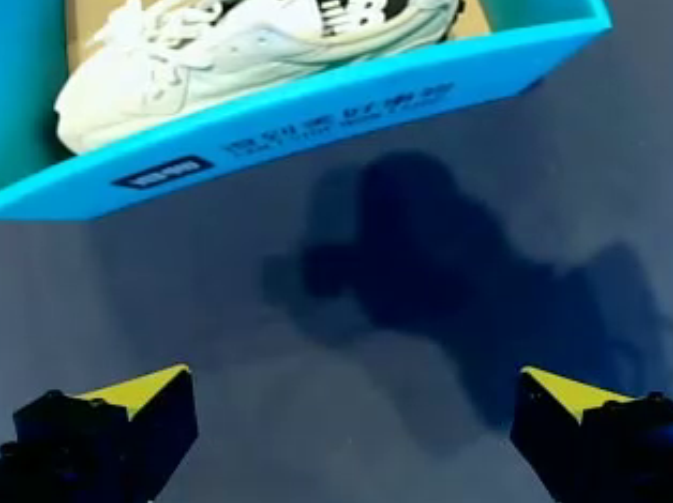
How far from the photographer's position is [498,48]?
0.189 m

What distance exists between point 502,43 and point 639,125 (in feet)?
0.779

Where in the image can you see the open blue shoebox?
(281, 140)

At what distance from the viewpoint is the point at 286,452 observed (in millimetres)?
346

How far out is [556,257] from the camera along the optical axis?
33.5 centimetres

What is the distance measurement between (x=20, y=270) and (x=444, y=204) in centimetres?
37.3

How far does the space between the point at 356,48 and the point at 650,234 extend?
0.307 metres

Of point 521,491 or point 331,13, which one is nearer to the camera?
point 331,13

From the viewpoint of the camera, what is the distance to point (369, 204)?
33.2cm

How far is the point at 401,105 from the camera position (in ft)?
0.870

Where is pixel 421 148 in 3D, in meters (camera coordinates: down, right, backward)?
(-0.077, 0.064, -0.329)

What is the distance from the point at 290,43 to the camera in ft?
0.700

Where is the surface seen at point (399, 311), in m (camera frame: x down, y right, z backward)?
(0.046, 0.047, -0.337)

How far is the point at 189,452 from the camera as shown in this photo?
0.345m

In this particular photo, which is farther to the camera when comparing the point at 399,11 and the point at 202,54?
the point at 399,11

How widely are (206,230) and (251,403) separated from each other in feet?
0.463

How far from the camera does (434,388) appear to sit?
0.342 metres

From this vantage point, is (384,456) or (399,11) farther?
(384,456)
